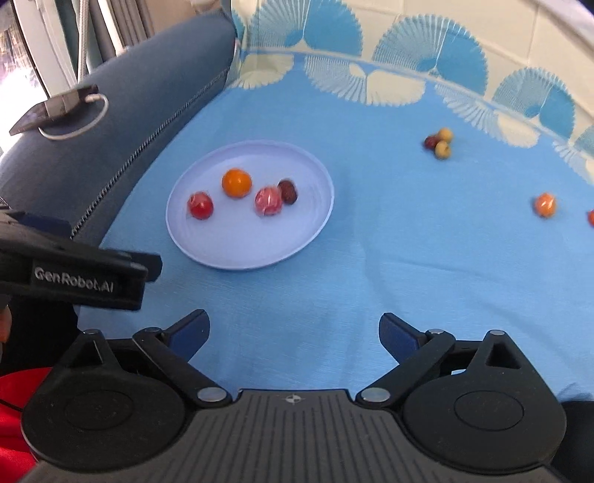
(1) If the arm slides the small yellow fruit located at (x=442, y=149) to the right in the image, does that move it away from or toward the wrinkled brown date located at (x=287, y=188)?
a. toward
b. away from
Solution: b
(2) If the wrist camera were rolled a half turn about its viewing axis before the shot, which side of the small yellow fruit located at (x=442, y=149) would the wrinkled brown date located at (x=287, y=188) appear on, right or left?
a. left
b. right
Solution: b
